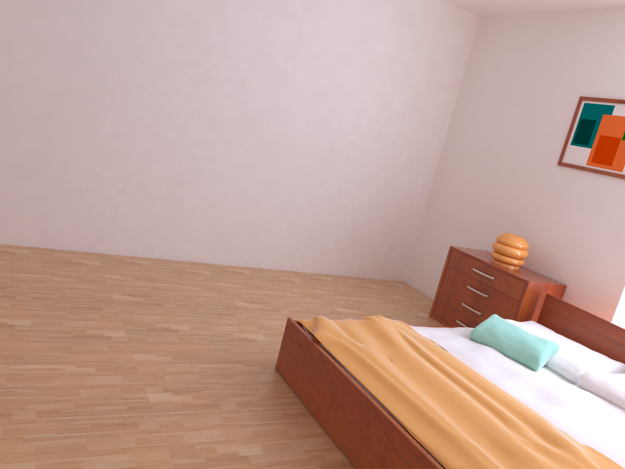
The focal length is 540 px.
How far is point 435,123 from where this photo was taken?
5.08 metres

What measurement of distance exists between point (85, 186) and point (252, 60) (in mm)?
1545

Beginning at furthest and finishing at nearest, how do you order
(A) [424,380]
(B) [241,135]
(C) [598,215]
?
(B) [241,135] → (C) [598,215] → (A) [424,380]

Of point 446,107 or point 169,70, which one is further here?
point 446,107

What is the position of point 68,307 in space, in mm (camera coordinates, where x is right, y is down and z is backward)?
(-1352, 403, -2993)

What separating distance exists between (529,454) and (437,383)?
0.51 meters

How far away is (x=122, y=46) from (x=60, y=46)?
39 centimetres

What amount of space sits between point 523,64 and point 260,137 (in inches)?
89.0

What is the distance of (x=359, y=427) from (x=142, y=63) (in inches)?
113

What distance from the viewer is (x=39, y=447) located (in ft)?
6.13

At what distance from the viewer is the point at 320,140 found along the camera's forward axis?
15.0ft

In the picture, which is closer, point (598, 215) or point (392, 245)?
point (598, 215)

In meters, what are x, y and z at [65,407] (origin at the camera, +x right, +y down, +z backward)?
(-0.97, 0.68, -2.12)

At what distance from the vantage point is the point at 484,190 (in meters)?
4.69

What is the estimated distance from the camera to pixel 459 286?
4.26 metres

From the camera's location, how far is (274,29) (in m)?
4.13

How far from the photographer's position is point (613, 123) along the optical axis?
12.3ft

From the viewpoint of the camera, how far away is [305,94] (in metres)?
4.40

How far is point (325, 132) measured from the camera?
4582 mm

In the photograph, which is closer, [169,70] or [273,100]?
[169,70]

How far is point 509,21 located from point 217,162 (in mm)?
2786

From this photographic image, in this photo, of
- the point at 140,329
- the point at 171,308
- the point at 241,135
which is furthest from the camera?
the point at 241,135

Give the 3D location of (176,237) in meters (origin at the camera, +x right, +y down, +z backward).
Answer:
(-1.07, 0.03, -4.25)
